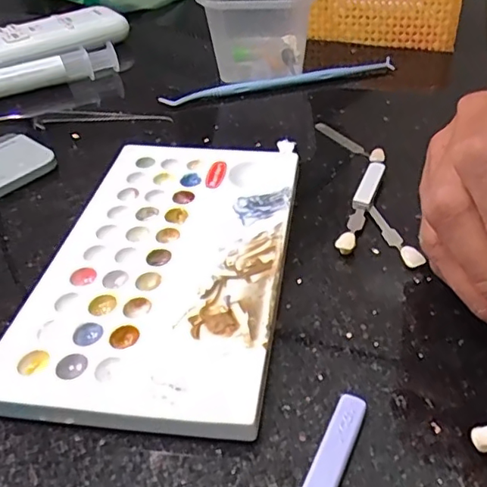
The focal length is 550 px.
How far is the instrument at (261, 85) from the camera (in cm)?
37.8
